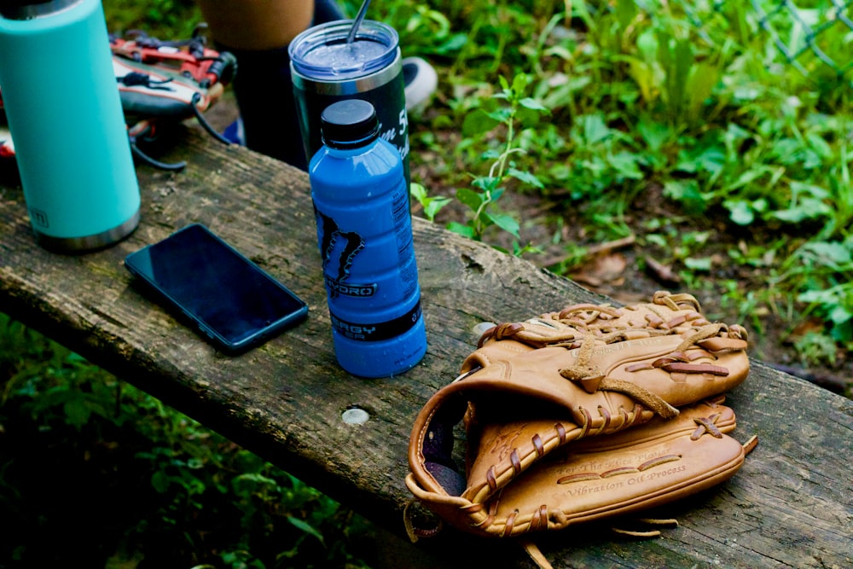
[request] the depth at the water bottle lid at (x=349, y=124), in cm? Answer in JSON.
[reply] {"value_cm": 86.2}
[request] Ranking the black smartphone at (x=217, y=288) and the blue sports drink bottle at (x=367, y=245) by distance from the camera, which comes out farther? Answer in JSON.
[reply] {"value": "black smartphone"}
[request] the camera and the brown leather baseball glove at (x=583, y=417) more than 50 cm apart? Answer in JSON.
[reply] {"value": true}
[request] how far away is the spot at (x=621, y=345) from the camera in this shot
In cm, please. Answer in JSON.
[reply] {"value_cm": 92.6}
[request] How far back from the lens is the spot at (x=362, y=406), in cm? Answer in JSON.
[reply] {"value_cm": 97.1}
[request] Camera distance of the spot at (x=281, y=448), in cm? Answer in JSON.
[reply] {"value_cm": 95.8}
